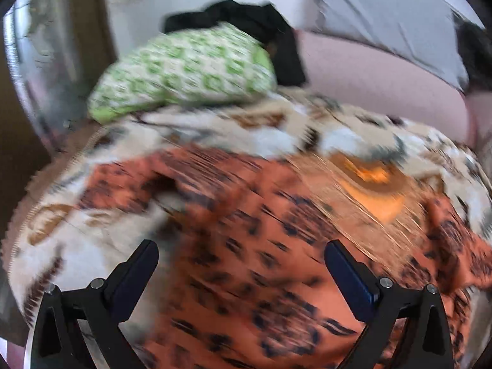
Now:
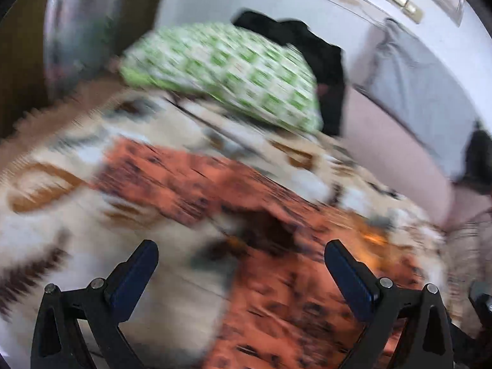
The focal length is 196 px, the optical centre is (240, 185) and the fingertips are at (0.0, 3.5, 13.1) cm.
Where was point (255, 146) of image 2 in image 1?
[207, 127]
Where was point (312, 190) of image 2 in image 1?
[275, 144]
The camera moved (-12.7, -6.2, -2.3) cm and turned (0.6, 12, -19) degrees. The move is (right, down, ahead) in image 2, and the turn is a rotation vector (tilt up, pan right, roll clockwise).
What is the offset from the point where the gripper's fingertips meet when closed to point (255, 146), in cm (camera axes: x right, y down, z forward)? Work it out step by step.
Same point in image 1: (207, 127)
Lens distortion: small
With the camera's turn undone = (207, 127) rotated by (-0.6, -12, 19) degrees = (186, 112)
Parallax in x = 186 − 255 = -69 px
Pixels from centre = 186 − 240 = -54 px
Depth = (focal length × move right − pixels from centre × move ahead) / parallax = (196 × (-12.7) − (-54) × (-2.3)) / (-69) = (-2489.2 − 124.2) / (-69) = -2613.4 / (-69) = 37.9 cm
Right of the camera = (x − centre x) × depth / focal length = (255 − 240) × 37.9 / 196 = 2.9 cm
Down from the camera = (y − centre y) × depth / focal length = (146 − 185) × 37.9 / 196 = -7.5 cm
Offset = (right, down, depth) − fingertips = (2.9, -7.5, 37.9) − (0.0, 3.5, 13.1) = (2.9, -11.0, 24.8) cm
Between the fingers? no
